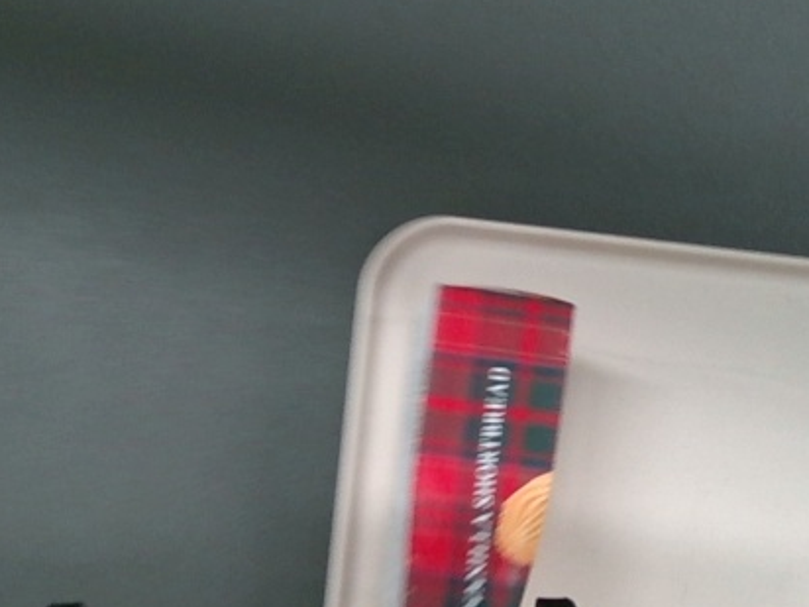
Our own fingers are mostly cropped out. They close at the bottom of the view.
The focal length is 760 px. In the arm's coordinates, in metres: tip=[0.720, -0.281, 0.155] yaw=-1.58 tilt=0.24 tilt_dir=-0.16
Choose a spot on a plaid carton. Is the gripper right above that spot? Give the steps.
Plaid carton: at (485, 509)
Going straight down, the gripper lands at: (318, 515)
Error right in the image ≈ 0.048 m
Error up in the image ≈ 0.014 m
Image right, in the arm's axes = (cos(yaw), sin(yaw)) = (cos(-1.58), sin(-1.58)) = (-0.009, -1.000)
Image up, in the arm's axes = (-sin(yaw), cos(yaw)) = (1.000, -0.009)
Move = error right · image right + error up · image up = 0.048 · (-0.009, -1.000) + 0.014 · (1.000, -0.009) = (0.014, -0.048) m
New position = tip + move = (0.720, -0.281) + (0.014, -0.048) = (0.734, -0.329) m
Distance to move = √(0.014² + (-0.048)²) = 0.050 m
Lined up (within 0.02 m)? 0.050 ≥ 0.02, so no
